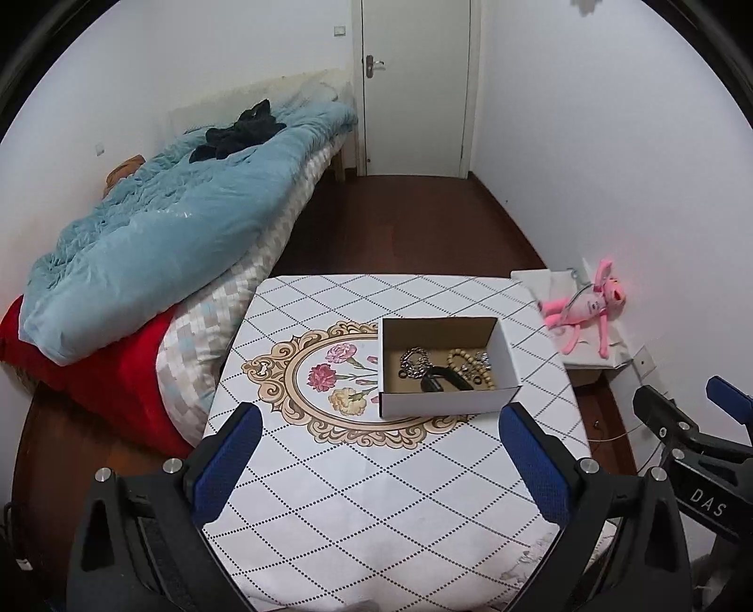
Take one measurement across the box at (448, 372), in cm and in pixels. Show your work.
Physical size ~ 13.6 cm
Edges: (446, 317), (451, 415)
Size in the image = sqrt((451 - 446)**2 + (415 - 317)**2) = 98 px
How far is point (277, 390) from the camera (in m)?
0.40
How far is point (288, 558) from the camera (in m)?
0.24
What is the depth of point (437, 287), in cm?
54.5
